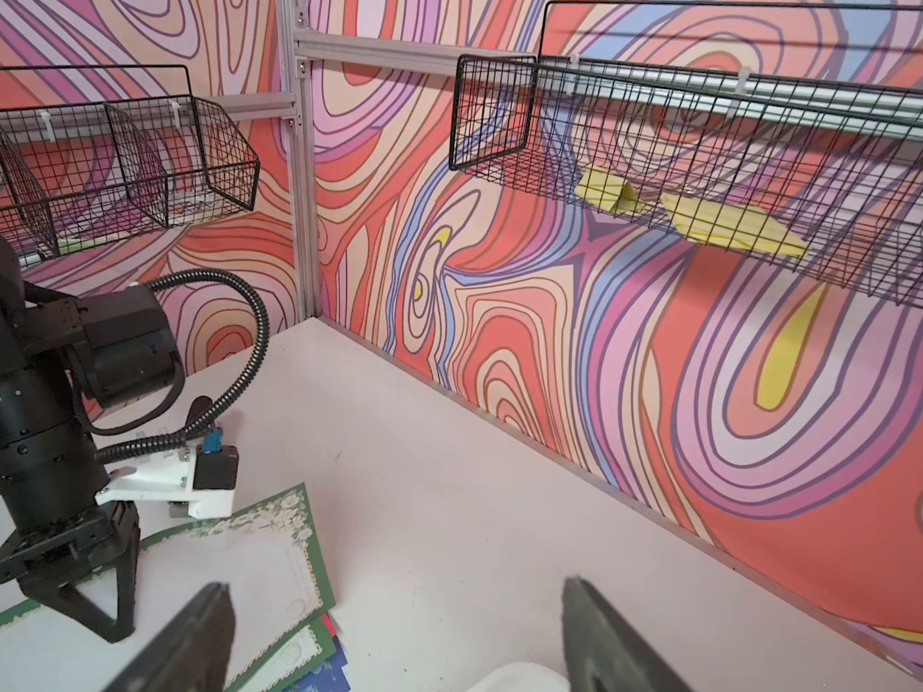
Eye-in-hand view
how far is the hand from the green-bordered stationery paper sheet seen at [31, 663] at the finger tips
Answer: 36.4 centimetres
